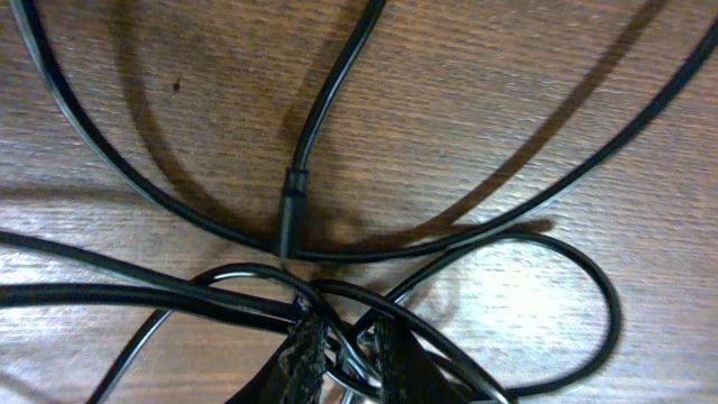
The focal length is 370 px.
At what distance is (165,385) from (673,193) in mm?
165

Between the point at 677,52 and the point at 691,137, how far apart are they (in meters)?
0.025

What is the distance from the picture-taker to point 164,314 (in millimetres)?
102

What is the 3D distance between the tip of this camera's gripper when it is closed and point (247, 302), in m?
0.030

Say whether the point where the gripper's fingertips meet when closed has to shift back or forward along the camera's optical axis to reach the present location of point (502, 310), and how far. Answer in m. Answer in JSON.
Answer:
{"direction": "forward", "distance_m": 0.022}

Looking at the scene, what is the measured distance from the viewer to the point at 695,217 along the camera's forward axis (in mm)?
110

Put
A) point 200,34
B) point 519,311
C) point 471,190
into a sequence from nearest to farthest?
point 200,34 → point 471,190 → point 519,311

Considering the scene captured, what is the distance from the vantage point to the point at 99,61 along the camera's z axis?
0.074 metres

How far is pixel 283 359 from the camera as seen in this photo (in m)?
0.068

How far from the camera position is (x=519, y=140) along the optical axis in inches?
3.65

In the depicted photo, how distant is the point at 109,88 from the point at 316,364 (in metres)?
0.076

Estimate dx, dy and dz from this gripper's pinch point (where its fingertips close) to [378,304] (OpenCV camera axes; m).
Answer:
(0.006, -0.006, 0.004)

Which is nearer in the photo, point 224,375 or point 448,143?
point 448,143

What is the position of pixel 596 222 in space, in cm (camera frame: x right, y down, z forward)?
(7.0, 0.6, 10.7)

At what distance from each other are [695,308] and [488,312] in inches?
3.10

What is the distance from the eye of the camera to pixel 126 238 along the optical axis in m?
0.091

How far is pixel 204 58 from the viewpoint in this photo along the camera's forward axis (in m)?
0.076

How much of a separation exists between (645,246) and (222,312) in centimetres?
12.8

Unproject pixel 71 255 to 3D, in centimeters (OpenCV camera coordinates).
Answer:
(-7.0, 1.3, 8.8)

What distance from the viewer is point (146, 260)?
3.72 inches

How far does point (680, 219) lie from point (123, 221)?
15.8cm

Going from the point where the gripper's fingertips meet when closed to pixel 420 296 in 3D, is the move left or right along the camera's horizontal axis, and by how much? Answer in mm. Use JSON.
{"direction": "right", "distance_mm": 19}

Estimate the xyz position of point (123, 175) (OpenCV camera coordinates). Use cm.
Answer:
(-5.4, -0.6, 8.2)

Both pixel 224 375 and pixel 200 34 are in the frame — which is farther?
pixel 224 375

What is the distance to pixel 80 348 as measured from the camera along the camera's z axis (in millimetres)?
104

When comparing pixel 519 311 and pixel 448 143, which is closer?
pixel 448 143

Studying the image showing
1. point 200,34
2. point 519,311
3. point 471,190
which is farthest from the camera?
point 519,311
